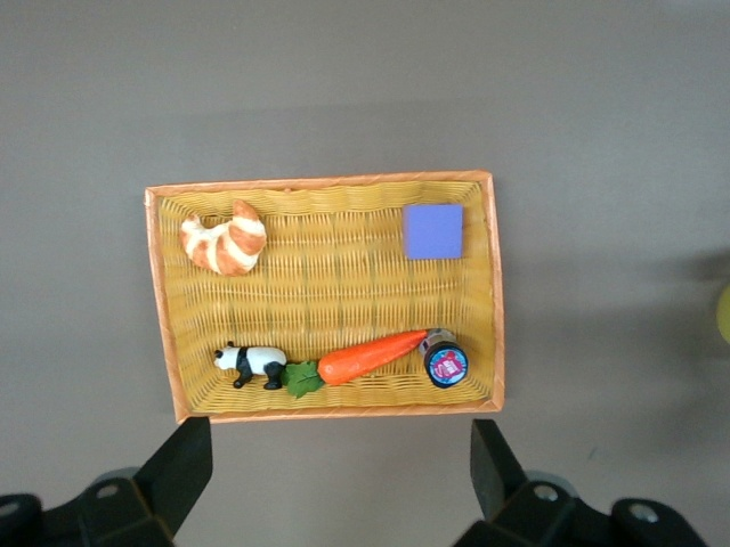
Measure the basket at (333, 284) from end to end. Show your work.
True size ≈ 39.6 cm
Edges: (157, 306), (501, 289)
Apparent size = √((501 − 157)² + (306 − 289)²) = 344 px
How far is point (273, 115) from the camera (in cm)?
54.8
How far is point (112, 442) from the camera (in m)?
0.594
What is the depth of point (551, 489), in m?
0.104
